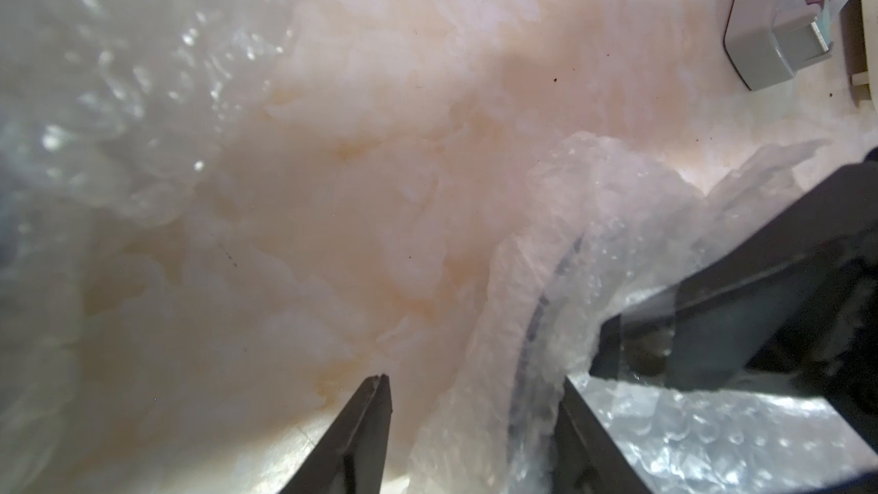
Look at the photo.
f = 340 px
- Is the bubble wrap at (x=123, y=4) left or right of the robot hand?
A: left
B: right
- A
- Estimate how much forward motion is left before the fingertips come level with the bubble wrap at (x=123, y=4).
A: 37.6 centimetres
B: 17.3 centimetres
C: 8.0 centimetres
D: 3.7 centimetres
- D
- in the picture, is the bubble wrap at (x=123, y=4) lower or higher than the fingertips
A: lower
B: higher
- B
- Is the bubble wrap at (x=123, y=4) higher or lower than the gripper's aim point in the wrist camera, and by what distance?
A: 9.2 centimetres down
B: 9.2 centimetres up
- B
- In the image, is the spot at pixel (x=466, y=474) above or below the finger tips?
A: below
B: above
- A
